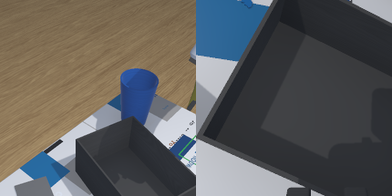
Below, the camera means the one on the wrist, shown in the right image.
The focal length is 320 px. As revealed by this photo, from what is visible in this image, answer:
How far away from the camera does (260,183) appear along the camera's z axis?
24.9 cm

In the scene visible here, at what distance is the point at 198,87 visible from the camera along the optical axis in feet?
0.833

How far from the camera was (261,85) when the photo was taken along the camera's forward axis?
0.258m

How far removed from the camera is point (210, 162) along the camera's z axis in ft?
0.809

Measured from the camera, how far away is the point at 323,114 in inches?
10.29

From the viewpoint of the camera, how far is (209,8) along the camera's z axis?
266 mm
